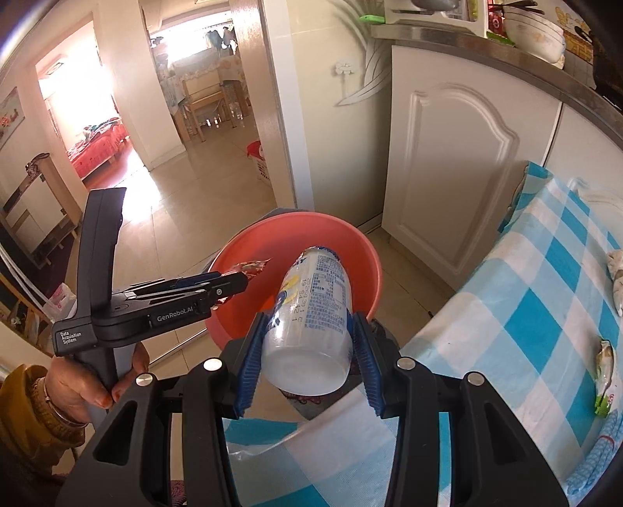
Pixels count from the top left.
In this picture, how far from the camera is the white drink bottle seen at (311, 323)?
[1] 6.3 cm [2] 9.4 cm [3] 14.0 cm [4] 4.3 cm
2
Give an estimate of the distance between point (316, 160) and the white drink bottle seen at (311, 323).
[1] 61.1 cm [2] 255.3 cm [3] 158.5 cm [4] 98.4 cm
1
depth of point (382, 171)
[1] 9.0 cm [2] 79.7 cm [3] 18.6 cm [4] 38.5 cm
2
What's the difference between how far point (316, 160) is and how far point (298, 145) is from the camera?
[1] 33.9 cm [2] 18.5 cm [3] 10.1 cm [4] 62.0 cm
3
What's the distance from my viewpoint to point (307, 434)?
[1] 8.1 cm [2] 11.3 cm
2
i need the depth for point (295, 254)
[1] 86.4 cm [2] 40.1 cm
2
Work out how far point (307, 434) is from point (298, 145).
[1] 55.5 cm [2] 27.0 cm
1
How far are point (295, 254) and point (287, 125) from each other?
[1] 185.1 cm [2] 55.0 cm [3] 30.0 cm [4] 100.9 cm
3
